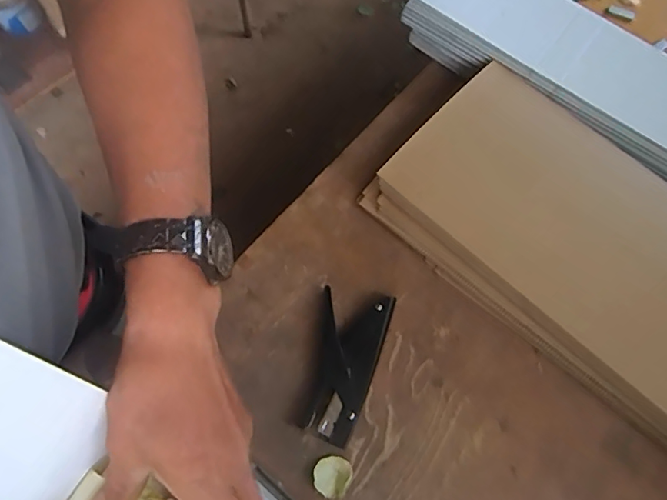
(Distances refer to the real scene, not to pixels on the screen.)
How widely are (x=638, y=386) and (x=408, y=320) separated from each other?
0.716ft

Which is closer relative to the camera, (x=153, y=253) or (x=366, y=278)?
(x=153, y=253)

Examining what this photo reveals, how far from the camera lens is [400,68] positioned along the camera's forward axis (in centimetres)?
148.5

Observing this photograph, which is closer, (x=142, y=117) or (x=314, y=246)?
(x=142, y=117)

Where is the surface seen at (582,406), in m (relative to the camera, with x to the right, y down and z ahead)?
(0.250, 0.157, 0.505)

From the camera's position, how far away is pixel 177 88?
0.994ft

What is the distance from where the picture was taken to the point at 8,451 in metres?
0.241

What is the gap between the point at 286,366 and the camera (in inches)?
20.15

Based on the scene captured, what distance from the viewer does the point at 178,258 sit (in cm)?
28.6

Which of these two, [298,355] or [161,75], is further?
[298,355]

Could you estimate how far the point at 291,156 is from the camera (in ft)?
4.669

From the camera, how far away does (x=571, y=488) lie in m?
0.480

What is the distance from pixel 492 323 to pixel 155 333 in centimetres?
36.8

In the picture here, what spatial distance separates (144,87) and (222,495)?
23.2 centimetres

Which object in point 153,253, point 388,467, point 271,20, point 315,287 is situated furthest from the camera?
point 271,20

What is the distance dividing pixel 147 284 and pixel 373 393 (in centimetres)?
29.6

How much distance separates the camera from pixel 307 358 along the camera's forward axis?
1.689 ft

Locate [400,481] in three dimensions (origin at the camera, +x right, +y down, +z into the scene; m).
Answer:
(0.064, 0.221, 0.482)

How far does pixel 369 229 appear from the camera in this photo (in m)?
0.567

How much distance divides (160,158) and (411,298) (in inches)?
12.77

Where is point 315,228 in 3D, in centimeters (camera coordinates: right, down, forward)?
(-2.0, -2.4, 56.6)

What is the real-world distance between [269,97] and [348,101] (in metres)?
0.240

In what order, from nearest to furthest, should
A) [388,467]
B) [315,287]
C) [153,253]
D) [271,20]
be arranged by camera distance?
[153,253]
[388,467]
[315,287]
[271,20]
